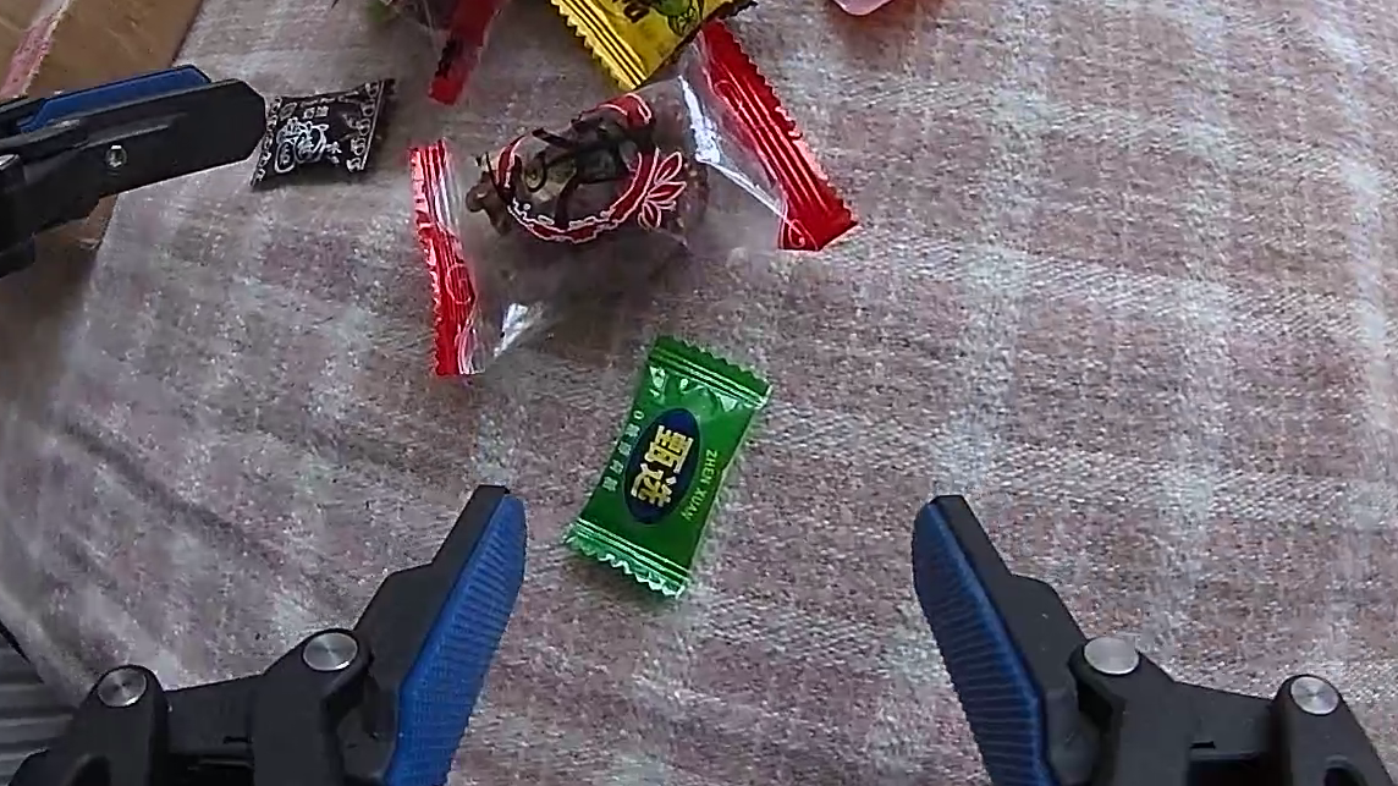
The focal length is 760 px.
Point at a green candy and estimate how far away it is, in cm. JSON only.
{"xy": [694, 404], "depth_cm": 14.6}
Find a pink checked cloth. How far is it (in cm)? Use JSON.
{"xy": [1265, 254], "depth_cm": 13.4}
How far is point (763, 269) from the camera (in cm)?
15.8
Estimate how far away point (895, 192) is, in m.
0.157
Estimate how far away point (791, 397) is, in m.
0.149
